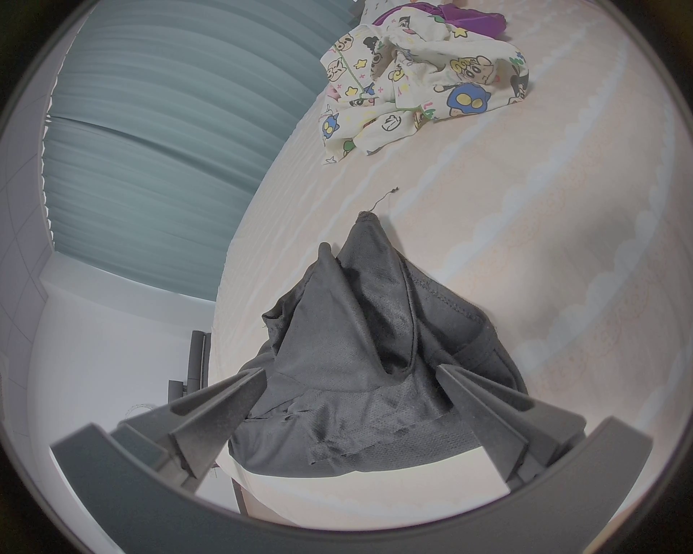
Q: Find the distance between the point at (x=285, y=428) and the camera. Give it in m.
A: 0.194
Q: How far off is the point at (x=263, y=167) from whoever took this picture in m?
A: 1.290
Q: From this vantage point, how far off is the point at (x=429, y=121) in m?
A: 0.162
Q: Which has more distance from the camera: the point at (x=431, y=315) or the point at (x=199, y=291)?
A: point at (x=199, y=291)
